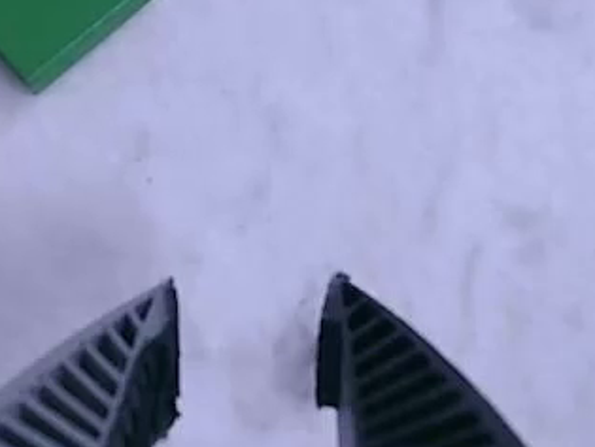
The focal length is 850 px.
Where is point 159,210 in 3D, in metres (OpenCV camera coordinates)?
(-0.029, -0.003, 0.179)

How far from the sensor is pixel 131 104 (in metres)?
0.182

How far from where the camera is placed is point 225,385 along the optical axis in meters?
0.175

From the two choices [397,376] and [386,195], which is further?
[386,195]

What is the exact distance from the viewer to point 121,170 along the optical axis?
0.588 feet

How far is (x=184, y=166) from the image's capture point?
0.180 meters

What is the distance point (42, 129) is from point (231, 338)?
2.37 inches

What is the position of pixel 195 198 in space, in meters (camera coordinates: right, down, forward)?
(-0.022, -0.005, 0.180)

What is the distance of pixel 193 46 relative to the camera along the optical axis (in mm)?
185

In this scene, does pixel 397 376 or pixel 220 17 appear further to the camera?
pixel 220 17

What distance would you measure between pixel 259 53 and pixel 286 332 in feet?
0.199

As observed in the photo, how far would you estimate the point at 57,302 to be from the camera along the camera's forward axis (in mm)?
174

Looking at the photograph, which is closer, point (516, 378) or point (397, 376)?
point (397, 376)

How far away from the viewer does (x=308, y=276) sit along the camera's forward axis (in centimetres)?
17.9

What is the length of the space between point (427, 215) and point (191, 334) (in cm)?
5.6

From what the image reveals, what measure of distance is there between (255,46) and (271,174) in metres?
0.029

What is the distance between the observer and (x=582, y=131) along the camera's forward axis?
0.620 feet

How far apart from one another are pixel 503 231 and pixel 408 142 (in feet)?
0.089

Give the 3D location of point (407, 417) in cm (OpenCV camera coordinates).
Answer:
(1.2, 2.2, 10.0)

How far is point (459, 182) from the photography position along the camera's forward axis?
0.185m

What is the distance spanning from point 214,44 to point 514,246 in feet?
0.254
